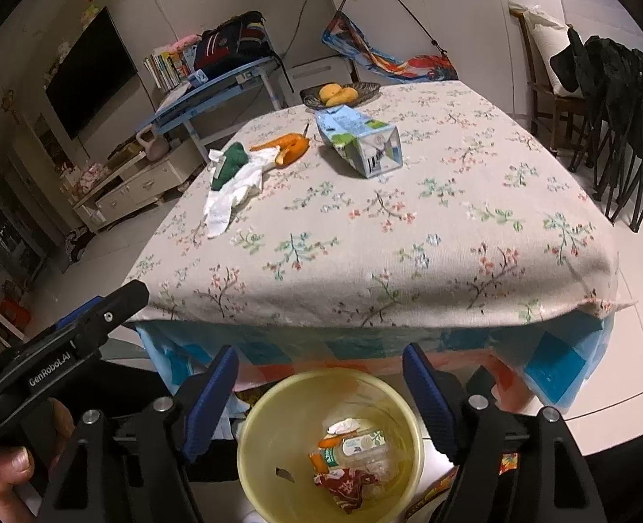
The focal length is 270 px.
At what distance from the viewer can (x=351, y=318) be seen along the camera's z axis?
0.191 meters

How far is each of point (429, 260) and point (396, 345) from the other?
0.119 meters

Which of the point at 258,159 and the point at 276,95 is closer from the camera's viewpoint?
the point at 258,159

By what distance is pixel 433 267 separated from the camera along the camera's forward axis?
0.156m

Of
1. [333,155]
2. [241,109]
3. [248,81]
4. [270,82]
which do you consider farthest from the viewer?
[241,109]

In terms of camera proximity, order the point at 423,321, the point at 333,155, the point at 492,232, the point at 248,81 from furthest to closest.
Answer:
the point at 248,81 → the point at 333,155 → the point at 423,321 → the point at 492,232

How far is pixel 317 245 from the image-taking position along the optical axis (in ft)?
0.646

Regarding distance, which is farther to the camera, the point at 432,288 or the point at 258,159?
the point at 258,159

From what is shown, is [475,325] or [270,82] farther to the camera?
[270,82]

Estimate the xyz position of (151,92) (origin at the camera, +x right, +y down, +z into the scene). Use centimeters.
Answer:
(-119.3, -122.7, 137.6)

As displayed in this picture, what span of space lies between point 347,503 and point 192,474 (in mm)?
235

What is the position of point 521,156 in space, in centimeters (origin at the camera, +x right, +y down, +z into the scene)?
(19.7, -10.8, 20.1)

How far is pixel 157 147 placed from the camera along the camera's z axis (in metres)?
1.380

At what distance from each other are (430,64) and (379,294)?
1246 millimetres

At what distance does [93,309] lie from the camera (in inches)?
4.06

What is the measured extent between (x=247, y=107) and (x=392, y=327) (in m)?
1.647

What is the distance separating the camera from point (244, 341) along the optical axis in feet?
0.899

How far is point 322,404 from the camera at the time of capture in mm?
376

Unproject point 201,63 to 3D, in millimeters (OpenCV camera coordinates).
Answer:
(-533, -903, 896)

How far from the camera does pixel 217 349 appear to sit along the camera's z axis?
300 mm

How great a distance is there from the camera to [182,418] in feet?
0.217

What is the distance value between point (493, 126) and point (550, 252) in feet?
0.704

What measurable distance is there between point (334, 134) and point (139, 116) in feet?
6.948
